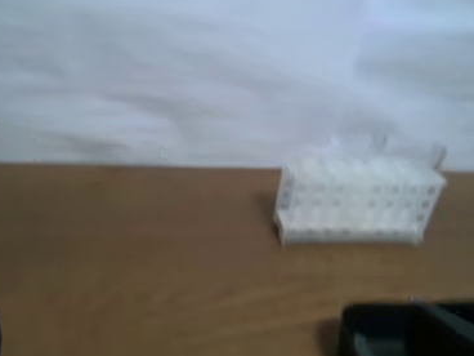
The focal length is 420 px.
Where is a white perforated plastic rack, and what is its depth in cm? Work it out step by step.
Pixel: (350, 200)
Endpoints: (277, 199), (437, 199)
Apparent span = 437 − 277 = 160 px
Actual span ≈ 18.7 cm
Depth = focal length × actual span ÷ apparent span = 420 × 18.7 ÷ 160 = 49.1 cm
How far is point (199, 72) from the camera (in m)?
0.580
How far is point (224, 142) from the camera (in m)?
0.638
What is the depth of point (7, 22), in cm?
53.1
